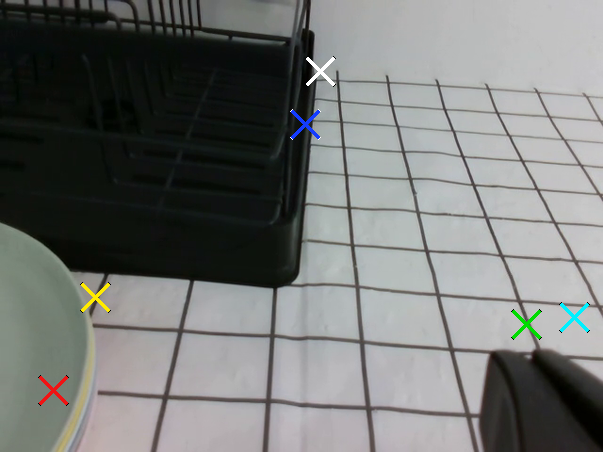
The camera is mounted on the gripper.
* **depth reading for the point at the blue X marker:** 475 mm
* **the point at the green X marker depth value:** 362 mm
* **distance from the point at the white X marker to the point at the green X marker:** 362 mm
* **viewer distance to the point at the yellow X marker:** 345 mm
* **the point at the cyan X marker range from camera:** 371 mm
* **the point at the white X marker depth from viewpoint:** 615 mm
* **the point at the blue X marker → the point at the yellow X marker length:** 224 mm
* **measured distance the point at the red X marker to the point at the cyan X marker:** 312 mm
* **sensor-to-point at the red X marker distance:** 268 mm
